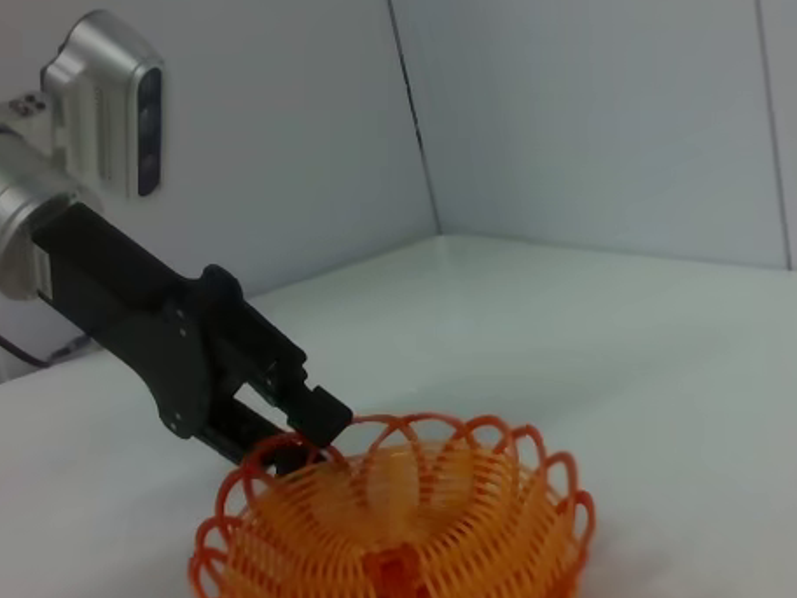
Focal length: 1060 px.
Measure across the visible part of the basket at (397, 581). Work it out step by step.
Real span ≈ 12.0 cm
Opposite edges: (191, 570), (581, 570)
Span in the image = 581 - 191 = 390 px
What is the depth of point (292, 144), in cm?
90.0
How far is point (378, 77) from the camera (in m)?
0.931
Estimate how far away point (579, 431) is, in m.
0.479
